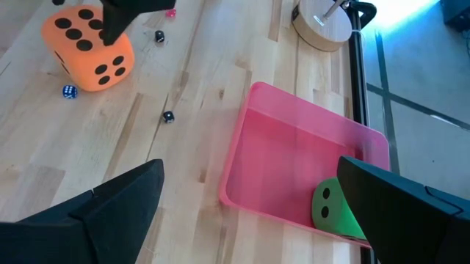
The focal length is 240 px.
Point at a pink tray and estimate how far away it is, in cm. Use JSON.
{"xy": [292, 138], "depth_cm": 42.5}
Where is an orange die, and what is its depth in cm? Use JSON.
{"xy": [97, 64], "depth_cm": 29.9}
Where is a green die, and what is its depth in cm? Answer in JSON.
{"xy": [333, 217], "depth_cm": 33.0}
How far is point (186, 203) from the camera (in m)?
0.33
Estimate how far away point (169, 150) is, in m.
0.35
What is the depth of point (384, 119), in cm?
180.6
